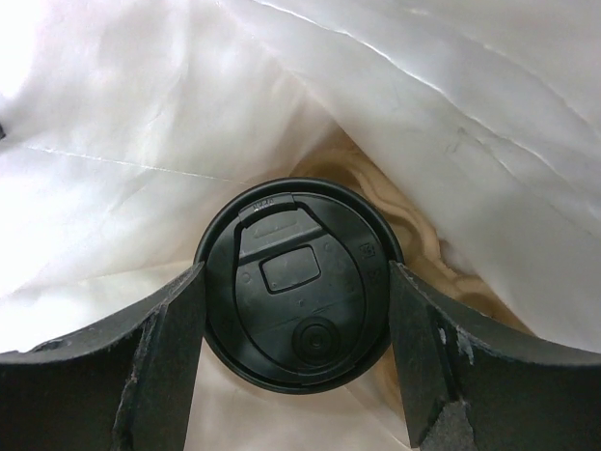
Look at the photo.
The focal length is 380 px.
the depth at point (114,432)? around 7.3 cm
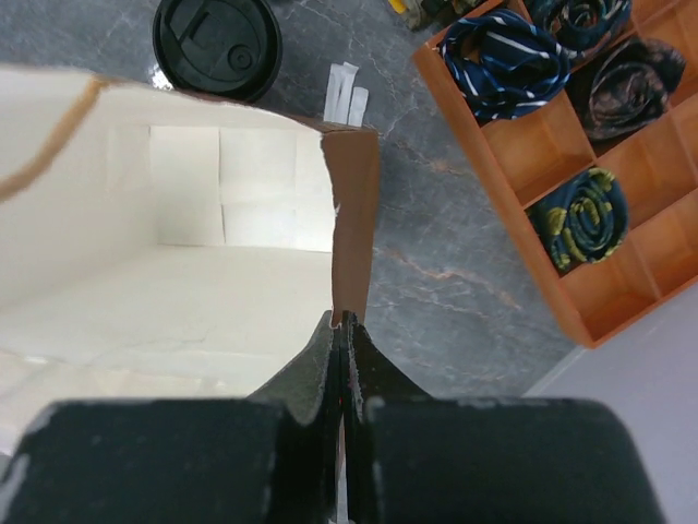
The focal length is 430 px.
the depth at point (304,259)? around 39.3 cm
